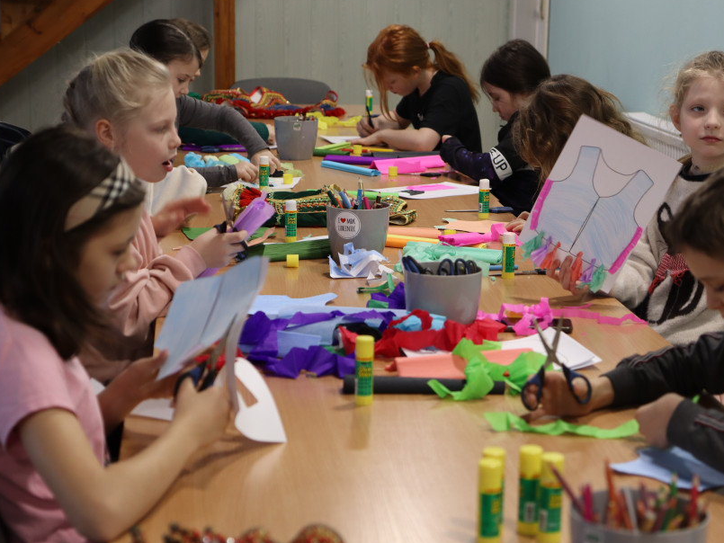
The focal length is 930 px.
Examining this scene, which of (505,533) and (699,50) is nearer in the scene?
(505,533)

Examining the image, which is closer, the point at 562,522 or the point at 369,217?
the point at 562,522

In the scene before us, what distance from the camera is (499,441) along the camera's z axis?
1.19 meters

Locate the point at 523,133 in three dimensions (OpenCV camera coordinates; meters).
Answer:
(0.43, -0.36, 2.44)

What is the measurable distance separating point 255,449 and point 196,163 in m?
2.10

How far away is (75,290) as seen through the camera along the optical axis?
118cm

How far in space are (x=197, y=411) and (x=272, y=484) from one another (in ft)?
0.47

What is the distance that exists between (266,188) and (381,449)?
1.70 m

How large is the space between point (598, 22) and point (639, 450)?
445 centimetres

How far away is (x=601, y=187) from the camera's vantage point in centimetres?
177

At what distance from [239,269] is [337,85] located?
548 centimetres

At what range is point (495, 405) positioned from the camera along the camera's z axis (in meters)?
1.32

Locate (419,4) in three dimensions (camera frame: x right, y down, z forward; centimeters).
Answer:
(40, -188, 652)

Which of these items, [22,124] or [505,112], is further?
[22,124]

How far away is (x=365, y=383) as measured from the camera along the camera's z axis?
1308 mm

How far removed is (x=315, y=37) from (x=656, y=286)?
4.83 m

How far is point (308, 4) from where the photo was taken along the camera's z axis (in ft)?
21.1

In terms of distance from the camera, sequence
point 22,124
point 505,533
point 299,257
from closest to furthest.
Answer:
point 505,533
point 299,257
point 22,124

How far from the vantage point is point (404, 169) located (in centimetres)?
321

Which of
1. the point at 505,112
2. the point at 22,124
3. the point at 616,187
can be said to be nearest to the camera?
the point at 616,187

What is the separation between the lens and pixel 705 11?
3754 millimetres

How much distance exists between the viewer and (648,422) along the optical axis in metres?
1.16

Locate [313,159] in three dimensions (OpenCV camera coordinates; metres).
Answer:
(-0.18, -0.42, 3.47)
